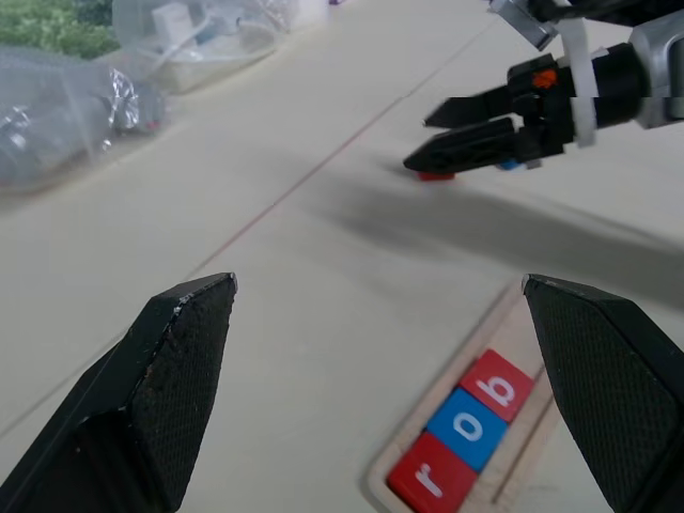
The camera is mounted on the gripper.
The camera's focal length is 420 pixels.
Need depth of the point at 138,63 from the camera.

about 414 millimeters

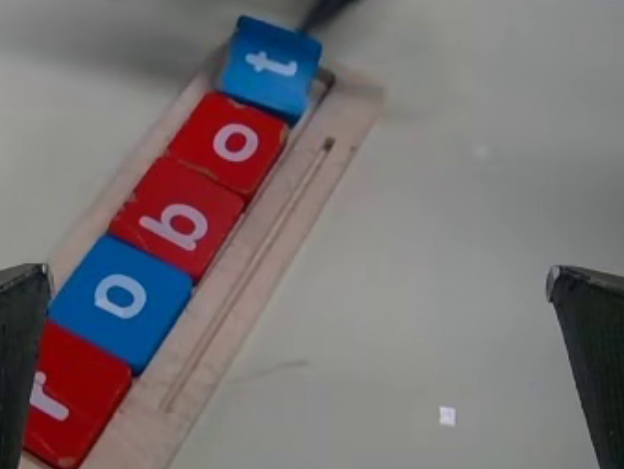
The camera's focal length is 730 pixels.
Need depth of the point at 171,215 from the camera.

about 212 millimeters

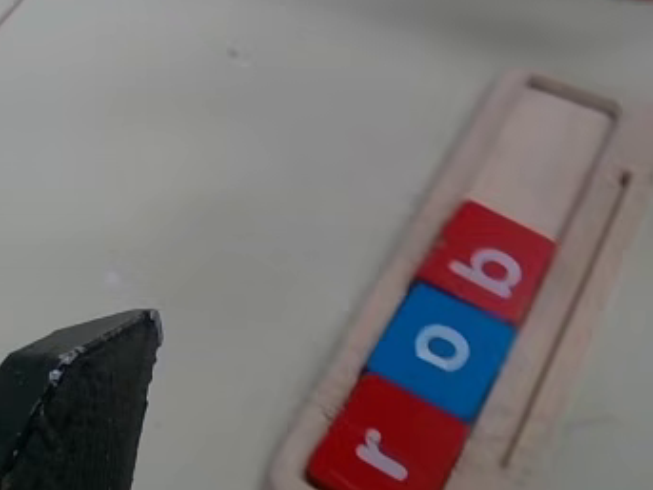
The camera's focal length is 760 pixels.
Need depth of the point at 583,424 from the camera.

about 188 millimeters

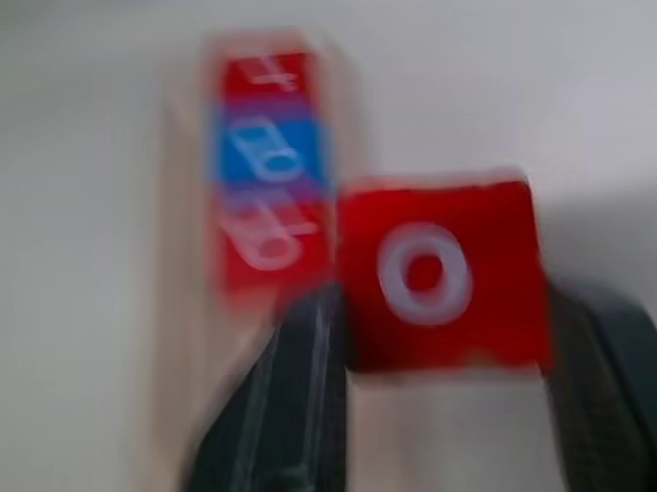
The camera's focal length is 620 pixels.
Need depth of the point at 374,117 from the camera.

about 185 millimeters

